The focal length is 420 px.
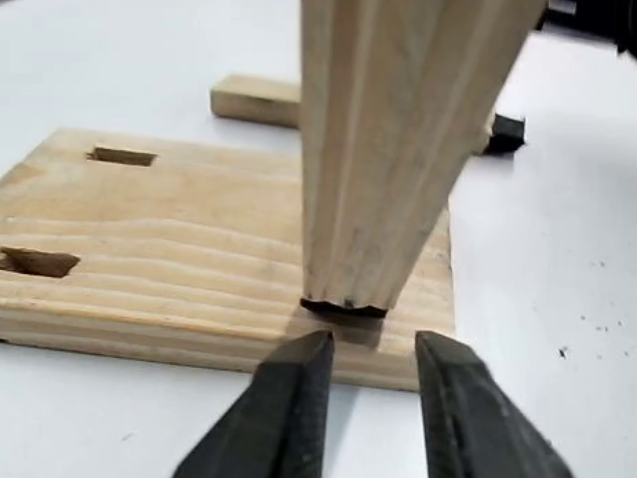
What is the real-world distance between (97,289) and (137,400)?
0.049 meters

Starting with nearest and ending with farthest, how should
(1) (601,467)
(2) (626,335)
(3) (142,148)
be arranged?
(1) (601,467) < (2) (626,335) < (3) (142,148)

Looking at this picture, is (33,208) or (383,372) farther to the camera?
(33,208)

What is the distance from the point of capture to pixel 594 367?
18.5cm

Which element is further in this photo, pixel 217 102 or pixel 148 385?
pixel 217 102

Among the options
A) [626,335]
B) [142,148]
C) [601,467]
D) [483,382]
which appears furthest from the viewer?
[142,148]

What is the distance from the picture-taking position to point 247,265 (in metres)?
0.194

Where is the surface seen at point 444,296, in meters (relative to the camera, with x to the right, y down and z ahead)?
(0.057, 0.026, 0.183)

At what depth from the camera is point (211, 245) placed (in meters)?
0.204

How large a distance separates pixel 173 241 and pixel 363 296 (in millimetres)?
103

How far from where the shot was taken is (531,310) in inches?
8.42

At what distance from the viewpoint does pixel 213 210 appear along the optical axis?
226 mm

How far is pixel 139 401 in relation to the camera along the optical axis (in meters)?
0.170

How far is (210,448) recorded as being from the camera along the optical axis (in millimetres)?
59

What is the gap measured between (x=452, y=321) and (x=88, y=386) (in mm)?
154

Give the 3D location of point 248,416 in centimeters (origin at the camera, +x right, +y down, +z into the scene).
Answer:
(-1.1, 2.8, 6.3)

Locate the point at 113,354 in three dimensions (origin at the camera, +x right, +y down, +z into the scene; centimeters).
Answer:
(-8.7, 5.0, 18.3)

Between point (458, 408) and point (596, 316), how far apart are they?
19.9cm

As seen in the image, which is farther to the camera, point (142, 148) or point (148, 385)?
point (142, 148)

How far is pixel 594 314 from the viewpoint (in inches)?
8.34

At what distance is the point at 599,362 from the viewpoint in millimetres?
187

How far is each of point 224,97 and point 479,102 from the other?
28.4 centimetres
